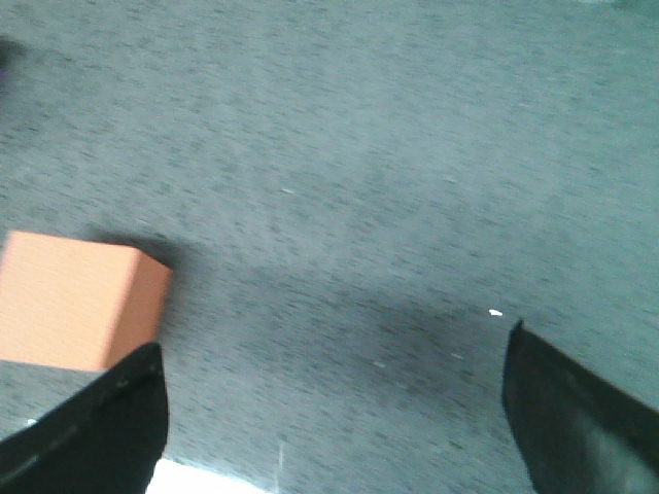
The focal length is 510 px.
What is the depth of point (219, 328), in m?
0.29
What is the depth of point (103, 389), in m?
0.09
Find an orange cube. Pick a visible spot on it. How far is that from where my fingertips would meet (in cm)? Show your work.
Where the fingertips would meet: at (339, 374), depth: about 11.7 cm
Orange cube: at (80, 303), depth: about 23.4 cm
Forward = object depth - fingertip depth = 23.4 - 11.7 = 11.7 cm
Right of the fingertips: about -11.5 cm
Down from the fingertips: about -0.1 cm
Straight-line distance = sqrt(forward^2 + right^2 + down^2) = sqrt(11.7^2 + (-11.5)^2 + (-0.1)^2) = 16.4 cm
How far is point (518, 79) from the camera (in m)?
0.35
